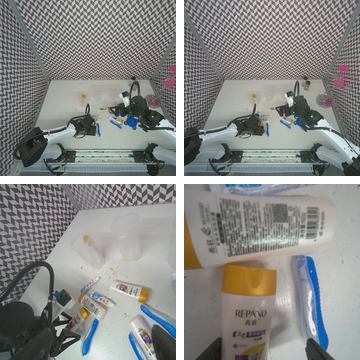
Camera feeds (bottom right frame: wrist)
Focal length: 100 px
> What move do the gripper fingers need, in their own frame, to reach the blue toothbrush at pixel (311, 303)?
5.1cm right / 2.4cm up / 2.1cm forward
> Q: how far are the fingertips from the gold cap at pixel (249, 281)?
about 6.0cm
